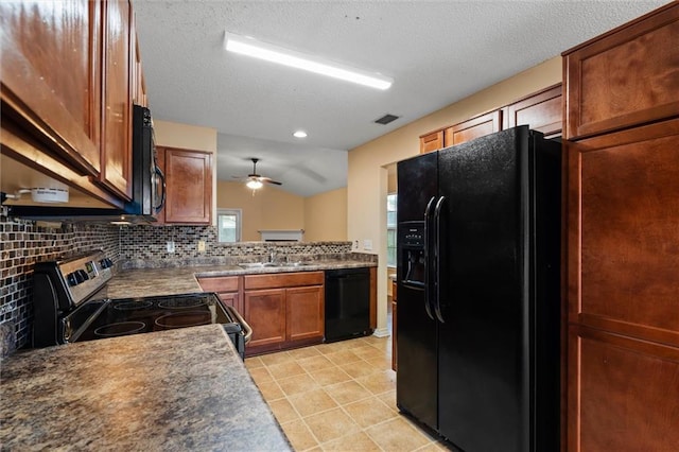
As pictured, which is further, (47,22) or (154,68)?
(154,68)

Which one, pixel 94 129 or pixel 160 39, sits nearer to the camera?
pixel 94 129

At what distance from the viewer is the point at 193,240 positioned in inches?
146

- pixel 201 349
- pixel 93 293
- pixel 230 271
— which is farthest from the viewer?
pixel 230 271

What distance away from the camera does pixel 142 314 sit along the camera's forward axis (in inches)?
65.0

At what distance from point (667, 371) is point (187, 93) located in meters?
3.39

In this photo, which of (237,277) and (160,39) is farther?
(237,277)

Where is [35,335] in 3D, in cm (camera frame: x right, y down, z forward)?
(-106, 38, 116)

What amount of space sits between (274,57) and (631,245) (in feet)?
7.03

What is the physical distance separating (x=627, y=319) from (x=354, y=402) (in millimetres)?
1833

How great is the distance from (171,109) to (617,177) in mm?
3404

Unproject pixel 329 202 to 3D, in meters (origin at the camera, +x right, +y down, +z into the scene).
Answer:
(-0.25, -0.58, 8.05)

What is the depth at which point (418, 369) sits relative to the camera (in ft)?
7.06

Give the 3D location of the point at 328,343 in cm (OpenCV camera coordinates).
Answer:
(-13, 134, 378)

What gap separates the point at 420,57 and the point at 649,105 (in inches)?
53.7

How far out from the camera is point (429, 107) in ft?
10.3

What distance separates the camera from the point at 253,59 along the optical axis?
2273 millimetres

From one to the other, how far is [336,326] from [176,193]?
7.37 ft

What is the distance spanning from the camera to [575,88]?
4.88 feet

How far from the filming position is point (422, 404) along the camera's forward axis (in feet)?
6.94

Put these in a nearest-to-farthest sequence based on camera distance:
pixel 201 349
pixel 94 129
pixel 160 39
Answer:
pixel 94 129 < pixel 201 349 < pixel 160 39

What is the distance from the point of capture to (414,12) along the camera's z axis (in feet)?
5.85

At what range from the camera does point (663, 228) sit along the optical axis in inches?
48.4
